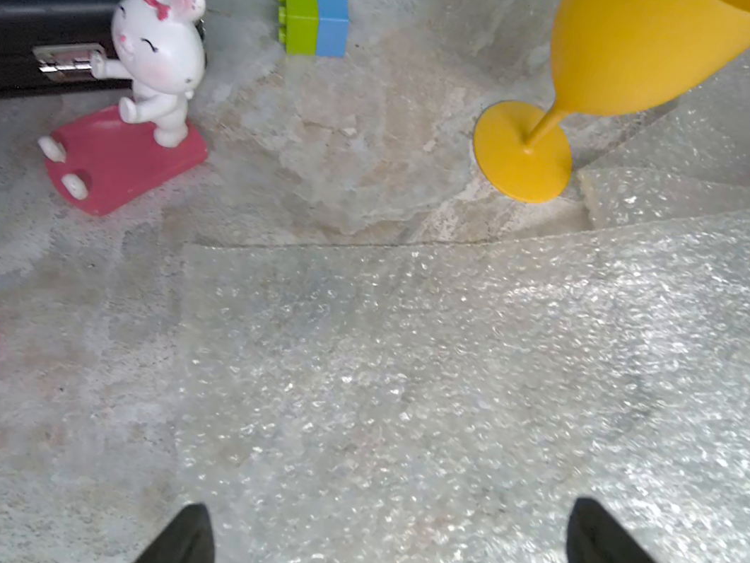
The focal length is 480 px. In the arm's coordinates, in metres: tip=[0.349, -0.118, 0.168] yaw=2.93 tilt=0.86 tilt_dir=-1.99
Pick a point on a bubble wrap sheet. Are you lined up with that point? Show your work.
Bubble wrap sheet: pixel (712, 370)
Going straight down, the gripper lands at: (318, 469)
Error right in the picture ≈ 0.247 m
Error up in the picture ≈ 0.050 m
Picture right, in the arm's axes = (cos(yaw), sin(yaw)) = (cos(2.93), sin(2.93)) = (-0.978, 0.210)
Picture up, in the arm's axes = (-sin(yaw), cos(yaw)) = (-0.210, -0.978)
Move = error right × picture right + error up × picture up = 0.247 × (-0.978, 0.210) + 0.050 × (-0.210, -0.978) = (-0.252, 0.003) m
Target = tip + move = (0.349, -0.118) + (-0.252, 0.003) = (0.097, -0.115) m
Length of the move = √((-0.252)² + 0.003²) = 0.252 m
Lined up (within 0.02 m)? 0.252 ≥ 0.02, so no
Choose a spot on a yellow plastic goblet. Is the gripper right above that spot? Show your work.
Yellow plastic goblet: pixel (627, 52)
Going straight down, the gripper lands at: (318, 469)
Error right in the picture ≈ 0.113 m
Error up in the picture ≈ 0.157 m
Picture right, in the arm's axes = (cos(yaw), sin(yaw)) = (cos(2.93), sin(2.93)) = (-0.978, 0.210)
Picture up, in the arm's axes = (-sin(yaw), cos(yaw)) = (-0.210, -0.978)
Move = error right × picture right + error up × picture up = 0.113 × (-0.978, 0.210) + 0.157 × (-0.210, -0.978) = (-0.143, -0.130) m
Target = tip + move = (0.349, -0.118) + (-0.143, -0.130) = (0.206, -0.248) m
Length of the move = √((-0.143)² + (-0.130)²) = 0.193 m
Lined up (within 0.02 m)? 0.193 ≥ 0.02, so no
